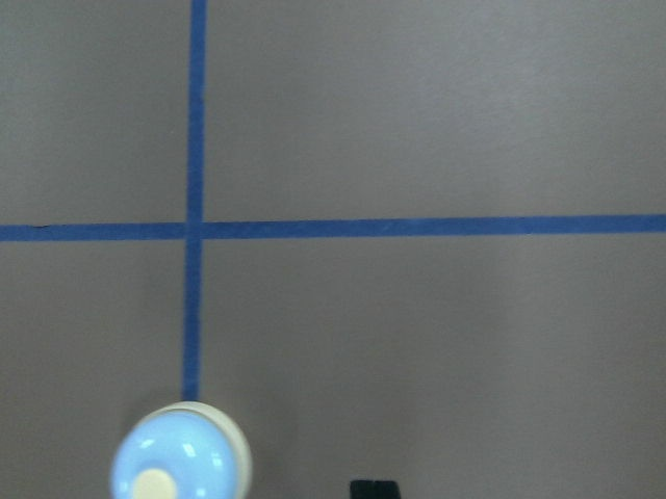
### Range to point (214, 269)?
about 27.2 cm

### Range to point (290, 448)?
about 25.1 cm

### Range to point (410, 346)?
about 25.3 cm

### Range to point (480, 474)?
about 24.0 cm

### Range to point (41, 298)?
about 27.7 cm

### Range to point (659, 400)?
about 23.8 cm

